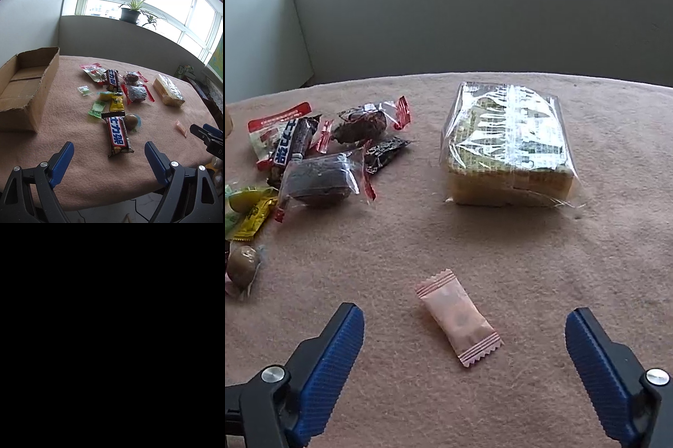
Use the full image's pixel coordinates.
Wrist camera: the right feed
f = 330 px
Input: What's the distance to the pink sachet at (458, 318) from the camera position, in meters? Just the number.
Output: 0.150
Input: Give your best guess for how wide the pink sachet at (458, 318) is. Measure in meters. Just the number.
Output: 0.020
